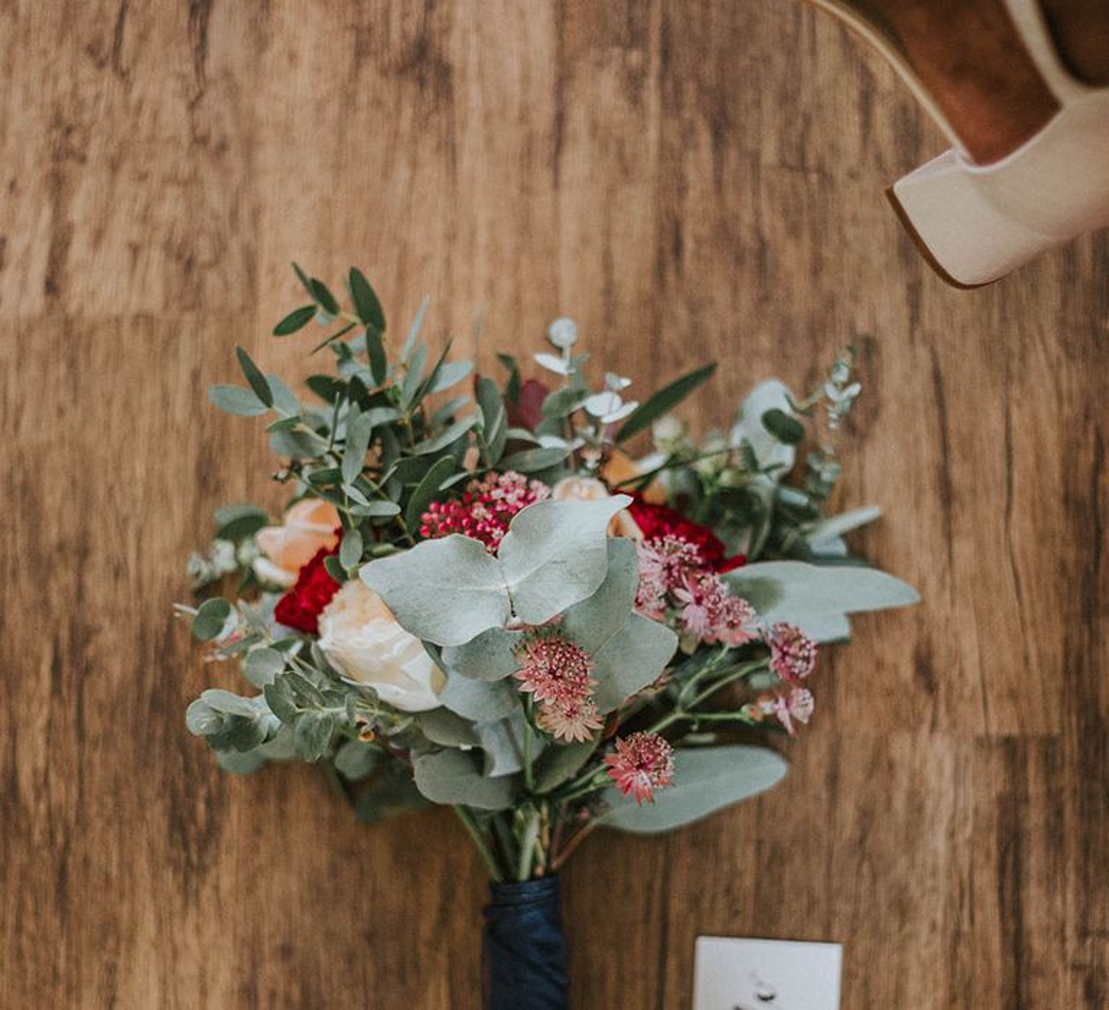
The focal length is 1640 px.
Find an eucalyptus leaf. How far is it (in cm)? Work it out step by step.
Position in the image: (818, 593)
Edges: (731, 589), (919, 599)
Size in pixels = √((919 − 731)² + (599 − 589)²) = 188 px
Actual size ≈ 9.0 cm
Distance = focal length × actual size / size in pixels = 1640 × 9.0 / 188 = 78.5 cm
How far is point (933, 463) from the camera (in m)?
0.903
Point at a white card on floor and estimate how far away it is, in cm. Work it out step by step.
Position in the image: (766, 974)
Edges: (696, 973), (838, 976)
Size in pixels = √((838 − 696)² + (976 − 973)²) = 142 px
Actual size ≈ 7.6 cm
Distance = focal length × actual size / size in pixels = 1640 × 7.6 / 142 = 87.8 cm
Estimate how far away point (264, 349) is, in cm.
90.9
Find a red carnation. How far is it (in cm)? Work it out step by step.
Position in the image: (683, 531)
Edges: (628, 505), (742, 564)
Size in pixels = √((742 − 628)² + (564 − 505)²) = 128 px
Actual size ≈ 5.9 cm
Distance = focal length × actual size / size in pixels = 1640 × 5.9 / 128 = 75.6 cm
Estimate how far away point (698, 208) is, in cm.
91.3
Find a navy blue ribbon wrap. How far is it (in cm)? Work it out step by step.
Position in the image: (524, 947)
Edges: (524, 880), (524, 1009)
Size in pixels = 1009 − 880 = 129 px
Actual size ≈ 6.4 cm
Distance = focal length × actual size / size in pixels = 1640 × 6.4 / 129 = 81.4 cm
